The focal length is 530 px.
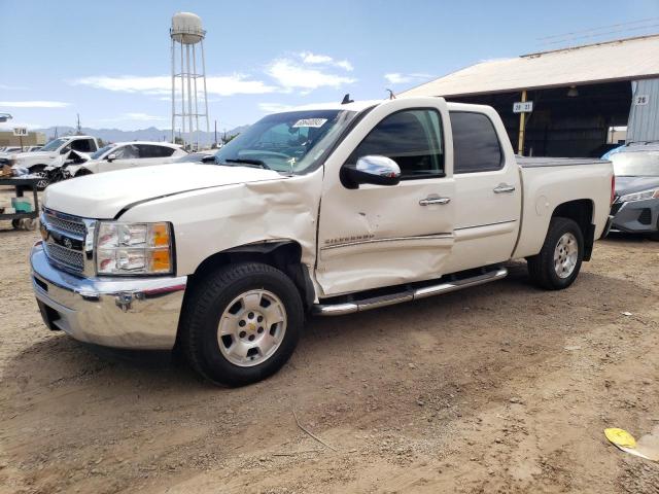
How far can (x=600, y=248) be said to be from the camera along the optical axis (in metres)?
8.37

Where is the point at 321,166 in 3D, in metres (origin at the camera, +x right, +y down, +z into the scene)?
(-0.05, -0.55, 3.62)

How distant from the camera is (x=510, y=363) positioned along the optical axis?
388cm

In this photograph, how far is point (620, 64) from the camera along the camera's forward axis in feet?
66.9

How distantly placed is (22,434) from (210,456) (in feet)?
3.56

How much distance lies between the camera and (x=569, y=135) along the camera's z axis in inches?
1219

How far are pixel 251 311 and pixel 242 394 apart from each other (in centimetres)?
53

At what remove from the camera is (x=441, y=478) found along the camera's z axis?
2.58 meters

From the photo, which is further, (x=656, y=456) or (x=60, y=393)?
(x=60, y=393)

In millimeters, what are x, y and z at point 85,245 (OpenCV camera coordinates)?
(-1378, -9, 3006)

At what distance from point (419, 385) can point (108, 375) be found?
2093 mm

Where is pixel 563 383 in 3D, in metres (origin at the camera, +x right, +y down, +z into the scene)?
(1.57, 0.91, 3.56)

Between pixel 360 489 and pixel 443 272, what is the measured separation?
236 centimetres

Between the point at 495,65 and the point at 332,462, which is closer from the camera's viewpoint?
the point at 332,462

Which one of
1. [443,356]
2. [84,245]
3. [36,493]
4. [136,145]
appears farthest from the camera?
[136,145]

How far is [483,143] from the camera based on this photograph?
4.78 meters

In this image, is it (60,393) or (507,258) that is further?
(507,258)

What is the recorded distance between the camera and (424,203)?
13.5ft

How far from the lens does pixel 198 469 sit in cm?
262

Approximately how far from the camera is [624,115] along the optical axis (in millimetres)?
27688

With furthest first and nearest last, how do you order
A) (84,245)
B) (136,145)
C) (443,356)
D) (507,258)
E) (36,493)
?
(136,145) → (507,258) → (443,356) → (84,245) → (36,493)

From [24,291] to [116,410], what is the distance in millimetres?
3160

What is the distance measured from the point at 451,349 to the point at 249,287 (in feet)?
5.78
